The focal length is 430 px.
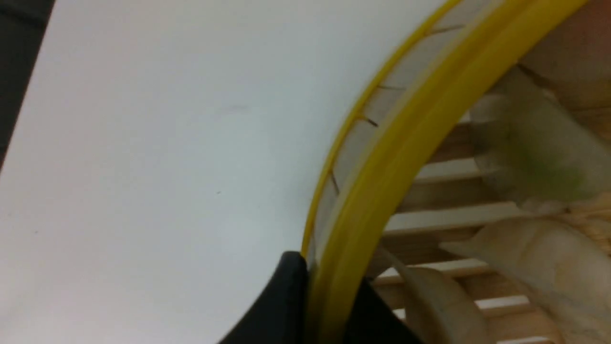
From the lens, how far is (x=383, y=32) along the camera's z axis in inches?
8.35

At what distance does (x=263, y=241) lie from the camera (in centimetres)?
23.0

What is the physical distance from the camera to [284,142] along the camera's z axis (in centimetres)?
22.2

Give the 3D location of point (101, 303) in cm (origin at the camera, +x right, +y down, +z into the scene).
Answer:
(-11.3, 6.9, 23.8)

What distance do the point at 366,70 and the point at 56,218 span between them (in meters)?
0.182

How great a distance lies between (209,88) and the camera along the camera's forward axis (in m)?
0.221

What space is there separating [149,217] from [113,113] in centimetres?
5.7

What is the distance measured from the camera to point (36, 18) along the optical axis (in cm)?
21.9

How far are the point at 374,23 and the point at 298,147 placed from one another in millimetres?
71

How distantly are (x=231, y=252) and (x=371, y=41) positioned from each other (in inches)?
5.13

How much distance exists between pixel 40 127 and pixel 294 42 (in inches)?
5.52

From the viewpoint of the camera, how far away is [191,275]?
0.234 m

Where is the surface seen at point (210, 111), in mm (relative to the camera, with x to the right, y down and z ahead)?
(-50, -34, 222)

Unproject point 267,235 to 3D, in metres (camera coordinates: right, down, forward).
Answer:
(-0.021, 0.031, 0.229)

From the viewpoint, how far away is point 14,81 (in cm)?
22.4

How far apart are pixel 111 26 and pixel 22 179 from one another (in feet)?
0.309

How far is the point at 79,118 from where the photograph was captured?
0.225m

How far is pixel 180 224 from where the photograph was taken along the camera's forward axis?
230 mm
